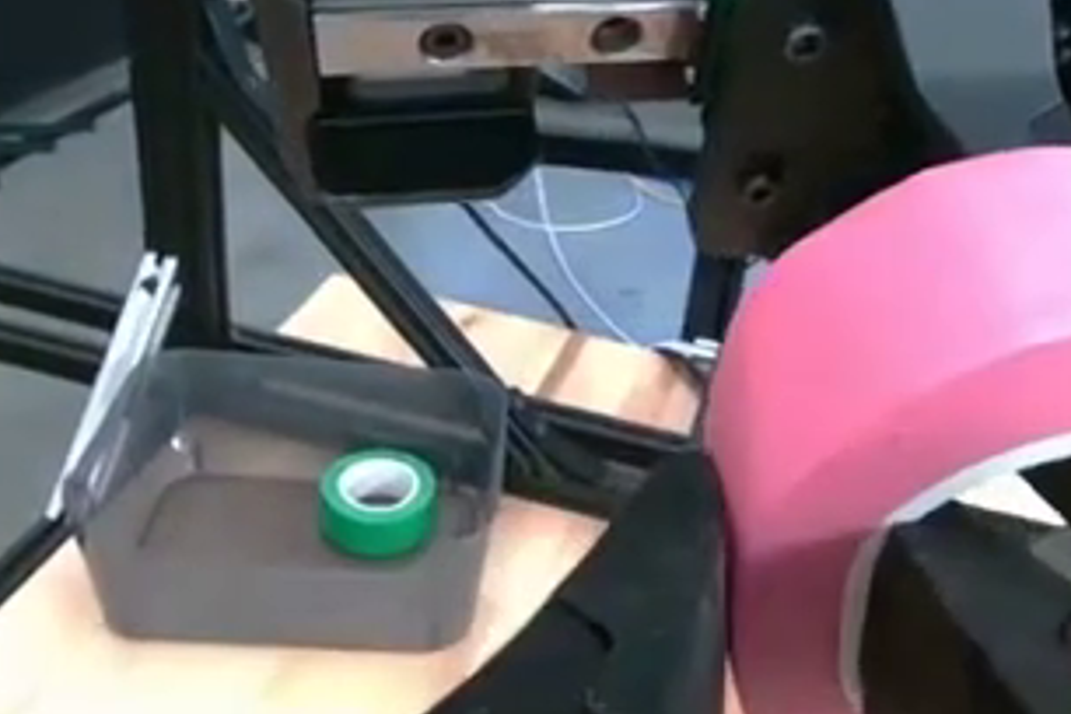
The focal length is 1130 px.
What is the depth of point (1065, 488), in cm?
11.4
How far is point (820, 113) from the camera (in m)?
0.131
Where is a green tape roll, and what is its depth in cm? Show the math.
Position in the image: (376, 488)
Endpoints: (320, 504), (435, 504)
Apparent size = 435 - 320 = 115 px
Actual size ≈ 6.1 cm
Depth = focal length * actual size / apparent size = 1130 * 6.1 / 115 = 59.9 cm
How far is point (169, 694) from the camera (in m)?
0.524
